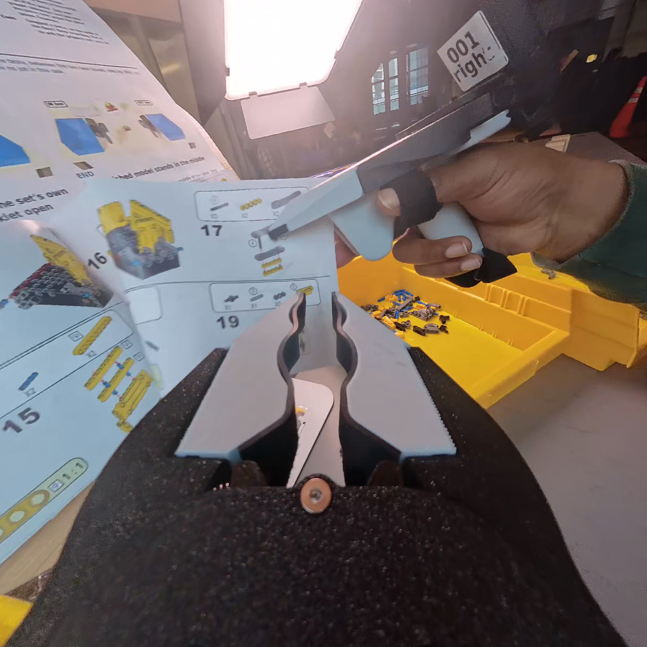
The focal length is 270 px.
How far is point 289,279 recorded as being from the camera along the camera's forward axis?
0.17m

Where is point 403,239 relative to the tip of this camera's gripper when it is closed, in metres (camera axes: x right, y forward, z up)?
(0.065, 0.066, 0.053)

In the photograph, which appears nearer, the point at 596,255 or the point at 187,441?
the point at 187,441

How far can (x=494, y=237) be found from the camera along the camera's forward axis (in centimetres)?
19.6

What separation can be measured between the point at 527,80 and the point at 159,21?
4387 mm

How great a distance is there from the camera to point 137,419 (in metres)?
0.16

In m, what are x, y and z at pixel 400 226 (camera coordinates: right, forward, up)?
(0.050, 0.175, 0.062)

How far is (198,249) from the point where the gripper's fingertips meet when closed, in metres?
0.08

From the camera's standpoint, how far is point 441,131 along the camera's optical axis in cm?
13.6

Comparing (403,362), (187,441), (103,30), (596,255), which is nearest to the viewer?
(187,441)

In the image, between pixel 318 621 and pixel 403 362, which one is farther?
pixel 403 362

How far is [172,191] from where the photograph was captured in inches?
6.20

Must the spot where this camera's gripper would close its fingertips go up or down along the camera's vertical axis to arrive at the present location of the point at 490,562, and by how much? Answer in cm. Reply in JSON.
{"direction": "down", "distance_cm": 5.3}

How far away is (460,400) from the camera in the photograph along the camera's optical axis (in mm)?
77

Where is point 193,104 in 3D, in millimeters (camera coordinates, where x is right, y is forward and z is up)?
(-1344, 2816, 2270)

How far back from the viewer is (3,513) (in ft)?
0.40

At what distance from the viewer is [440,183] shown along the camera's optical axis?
0.16 meters

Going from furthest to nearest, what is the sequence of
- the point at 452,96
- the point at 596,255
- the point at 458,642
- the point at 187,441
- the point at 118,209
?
the point at 452,96 > the point at 596,255 > the point at 118,209 > the point at 187,441 > the point at 458,642

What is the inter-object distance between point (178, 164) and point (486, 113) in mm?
249

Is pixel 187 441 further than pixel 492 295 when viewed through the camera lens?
No

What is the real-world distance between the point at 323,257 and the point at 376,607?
0.16 m

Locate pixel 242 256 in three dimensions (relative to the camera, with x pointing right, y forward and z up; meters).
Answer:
(-0.050, 0.166, 0.041)

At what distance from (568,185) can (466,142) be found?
8.0 cm

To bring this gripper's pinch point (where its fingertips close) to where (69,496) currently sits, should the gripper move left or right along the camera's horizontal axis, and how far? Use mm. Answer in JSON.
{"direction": "left", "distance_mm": 127}

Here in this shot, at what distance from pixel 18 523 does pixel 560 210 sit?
0.34 metres

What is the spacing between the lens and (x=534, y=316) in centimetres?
34.5

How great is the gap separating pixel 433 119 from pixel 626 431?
0.34 metres
